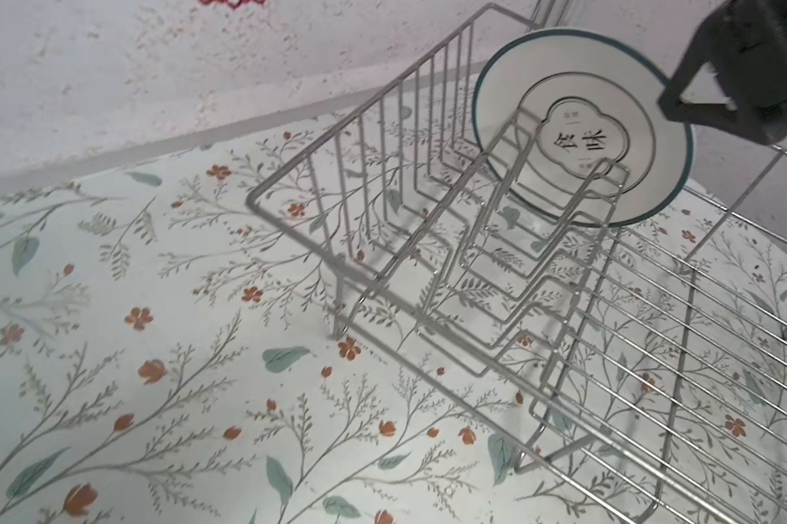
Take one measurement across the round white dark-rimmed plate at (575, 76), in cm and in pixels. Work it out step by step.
Real size ≈ 17.3 cm
Opposite edges: (534, 32), (625, 224)
Size in pixels = √((625 - 534)² + (224 - 32)²) = 212 px
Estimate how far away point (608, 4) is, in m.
0.596
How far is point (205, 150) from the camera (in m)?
0.396
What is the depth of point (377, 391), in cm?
30.6
